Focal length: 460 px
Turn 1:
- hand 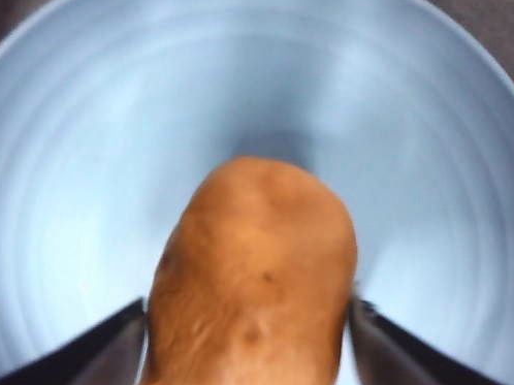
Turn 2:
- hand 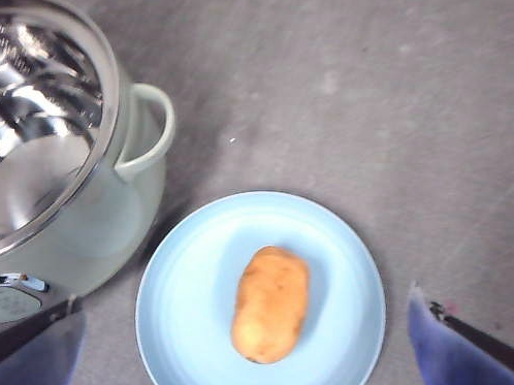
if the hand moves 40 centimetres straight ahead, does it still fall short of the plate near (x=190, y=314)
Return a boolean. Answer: false
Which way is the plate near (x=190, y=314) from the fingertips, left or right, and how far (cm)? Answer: left by 5.0 centimetres
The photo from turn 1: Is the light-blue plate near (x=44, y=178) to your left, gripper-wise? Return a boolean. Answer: true
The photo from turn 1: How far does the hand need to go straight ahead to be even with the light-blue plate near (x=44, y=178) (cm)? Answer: 3.2 centimetres
